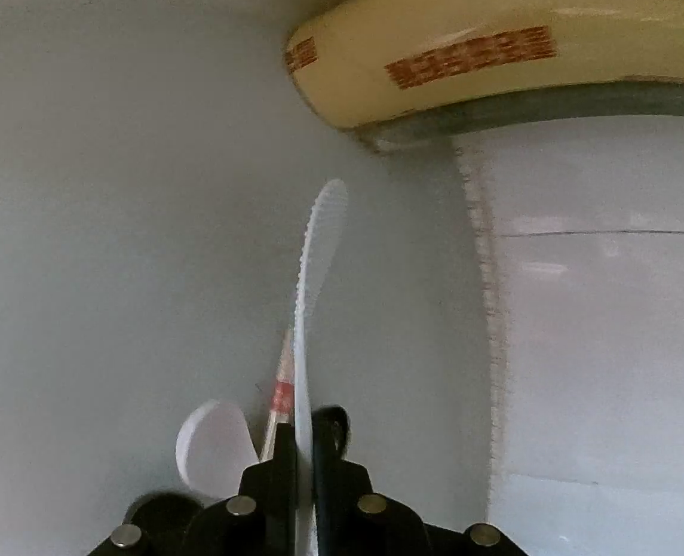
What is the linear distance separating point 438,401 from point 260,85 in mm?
333

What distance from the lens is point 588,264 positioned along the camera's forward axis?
0.988 feet

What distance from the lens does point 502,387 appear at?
1.250 ft

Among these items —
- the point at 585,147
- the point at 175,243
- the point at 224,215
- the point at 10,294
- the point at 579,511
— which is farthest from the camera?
the point at 579,511

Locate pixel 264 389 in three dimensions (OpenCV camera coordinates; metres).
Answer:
(-0.039, 0.057, 0.179)

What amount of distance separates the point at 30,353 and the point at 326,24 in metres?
0.24

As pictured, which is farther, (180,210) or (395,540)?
(180,210)

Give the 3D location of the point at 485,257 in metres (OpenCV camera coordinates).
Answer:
(0.146, -0.025, 0.355)

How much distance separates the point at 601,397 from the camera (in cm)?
31.2

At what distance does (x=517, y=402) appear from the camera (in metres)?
0.37

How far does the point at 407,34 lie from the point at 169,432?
237 mm

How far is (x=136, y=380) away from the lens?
0.12 metres

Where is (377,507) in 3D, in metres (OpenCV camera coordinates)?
(0.009, 0.050, 0.069)

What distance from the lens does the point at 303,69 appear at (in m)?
0.21

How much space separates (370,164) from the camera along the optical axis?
0.28 m

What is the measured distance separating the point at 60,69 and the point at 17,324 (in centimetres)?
10.5

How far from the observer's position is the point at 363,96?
213 millimetres

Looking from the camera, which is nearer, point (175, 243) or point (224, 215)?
point (175, 243)

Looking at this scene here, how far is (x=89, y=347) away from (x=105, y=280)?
2.6 centimetres

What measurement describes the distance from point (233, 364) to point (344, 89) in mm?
177

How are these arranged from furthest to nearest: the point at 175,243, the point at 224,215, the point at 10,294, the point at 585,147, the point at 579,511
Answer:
the point at 579,511 → the point at 585,147 → the point at 224,215 → the point at 175,243 → the point at 10,294

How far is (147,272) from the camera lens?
0.13 meters

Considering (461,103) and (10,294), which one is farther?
(461,103)
